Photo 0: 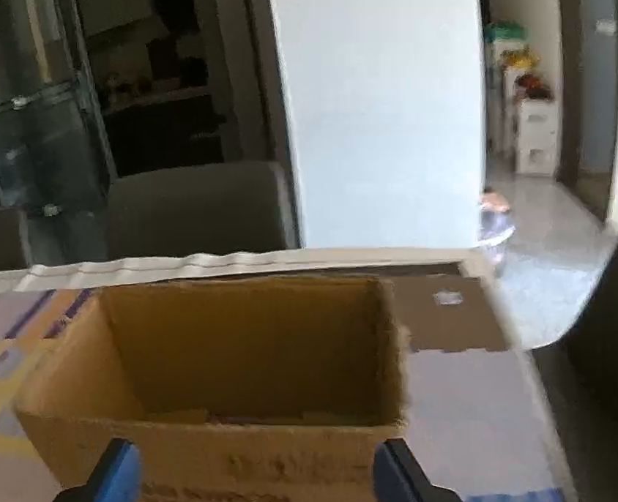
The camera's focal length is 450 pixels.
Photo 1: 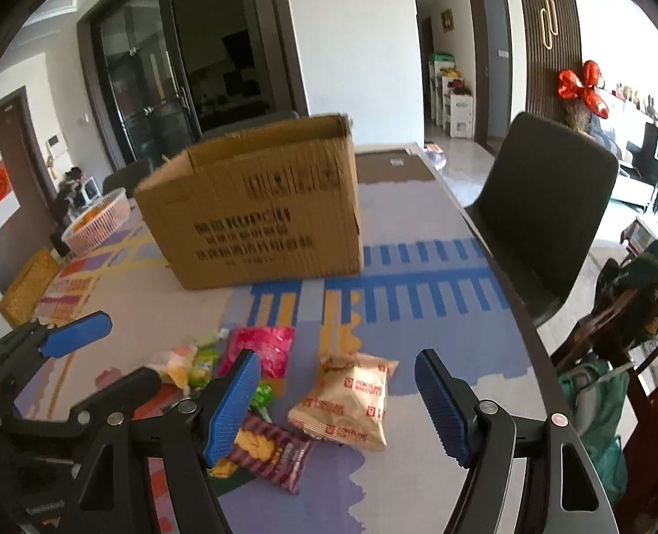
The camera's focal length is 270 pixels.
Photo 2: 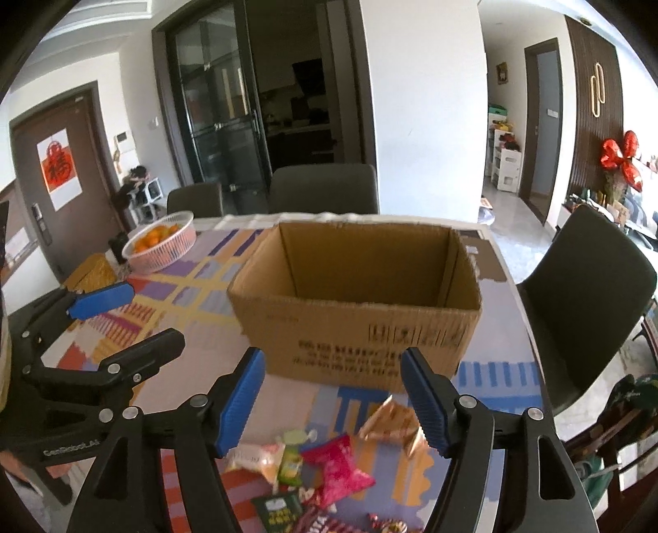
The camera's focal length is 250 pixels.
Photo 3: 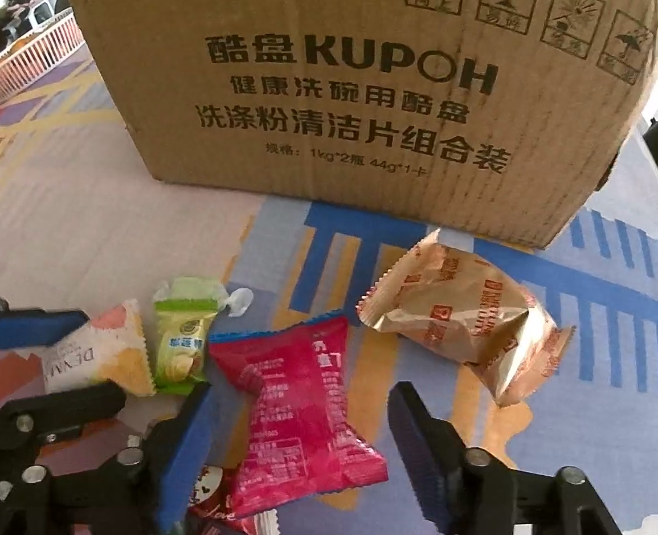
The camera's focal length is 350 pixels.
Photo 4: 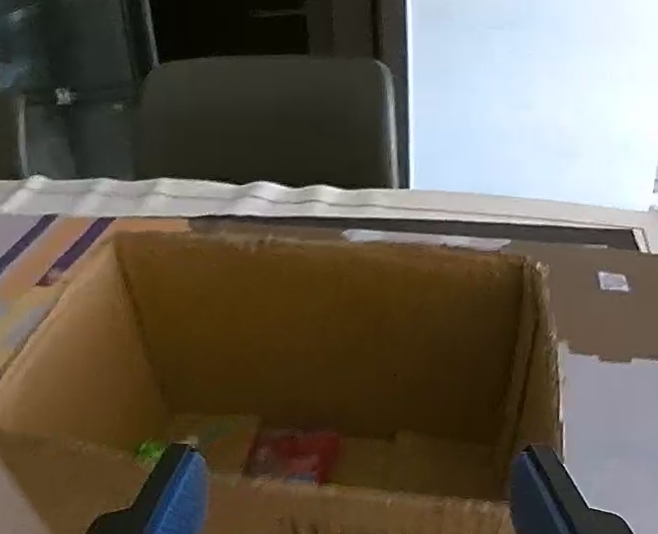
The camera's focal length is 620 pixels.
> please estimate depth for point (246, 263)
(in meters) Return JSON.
{"estimate_m": 0.32}
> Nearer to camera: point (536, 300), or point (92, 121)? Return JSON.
{"estimate": "point (536, 300)"}
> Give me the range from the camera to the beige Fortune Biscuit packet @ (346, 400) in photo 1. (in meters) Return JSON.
{"estimate_m": 0.16}
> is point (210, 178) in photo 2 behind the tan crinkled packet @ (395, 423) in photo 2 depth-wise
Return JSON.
{"estimate": true}
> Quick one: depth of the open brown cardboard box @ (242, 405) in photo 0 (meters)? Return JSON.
{"estimate_m": 0.38}
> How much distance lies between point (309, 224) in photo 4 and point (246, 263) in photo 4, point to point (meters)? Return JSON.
{"estimate_m": 0.31}
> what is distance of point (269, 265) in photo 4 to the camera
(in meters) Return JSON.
{"estimate_m": 0.32}
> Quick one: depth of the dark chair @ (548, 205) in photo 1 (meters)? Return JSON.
{"estimate_m": 0.46}
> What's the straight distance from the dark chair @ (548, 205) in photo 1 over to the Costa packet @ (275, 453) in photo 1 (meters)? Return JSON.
{"estimate_m": 0.68}
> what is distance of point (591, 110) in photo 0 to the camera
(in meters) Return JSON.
{"estimate_m": 2.77}
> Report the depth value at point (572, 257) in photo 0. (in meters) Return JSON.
{"estimate_m": 2.12}
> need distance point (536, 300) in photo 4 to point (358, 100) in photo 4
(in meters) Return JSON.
{"estimate_m": 0.54}
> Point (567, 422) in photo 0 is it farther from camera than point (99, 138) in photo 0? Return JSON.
{"estimate": false}
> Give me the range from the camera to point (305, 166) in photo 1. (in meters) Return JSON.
{"estimate_m": 0.21}
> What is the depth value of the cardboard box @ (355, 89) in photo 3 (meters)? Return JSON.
{"estimate_m": 0.11}
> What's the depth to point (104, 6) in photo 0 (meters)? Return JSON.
{"estimate_m": 3.11}
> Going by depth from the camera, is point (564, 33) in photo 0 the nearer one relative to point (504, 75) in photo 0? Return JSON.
{"estimate": true}
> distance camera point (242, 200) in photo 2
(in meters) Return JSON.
{"estimate_m": 1.83}
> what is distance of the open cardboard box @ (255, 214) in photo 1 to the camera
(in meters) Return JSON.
{"estimate_m": 0.24}
